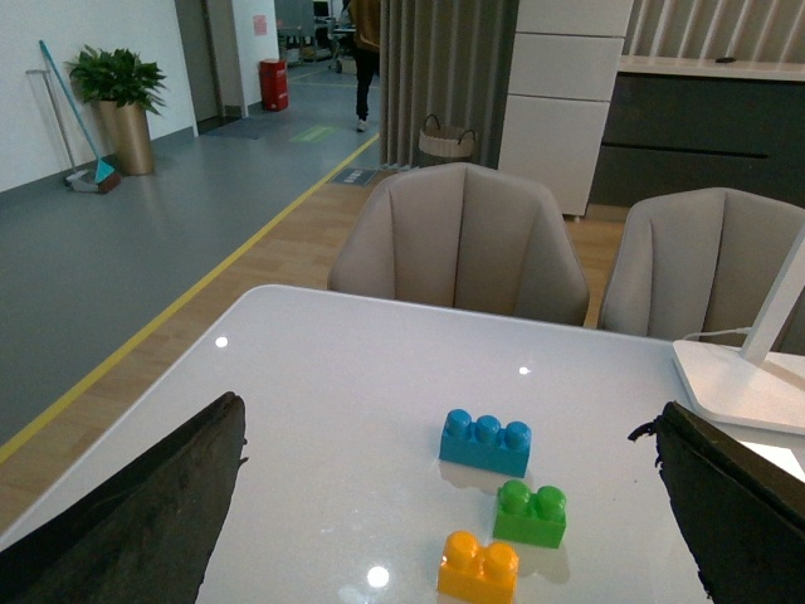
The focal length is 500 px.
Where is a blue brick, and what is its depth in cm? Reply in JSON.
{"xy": [486, 442], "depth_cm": 53.2}
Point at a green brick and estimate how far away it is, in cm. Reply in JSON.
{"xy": [530, 514], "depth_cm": 45.8}
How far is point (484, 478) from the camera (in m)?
0.55
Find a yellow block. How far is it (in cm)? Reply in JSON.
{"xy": [478, 566], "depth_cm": 40.6}
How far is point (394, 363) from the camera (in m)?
0.73
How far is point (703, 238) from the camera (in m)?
0.87
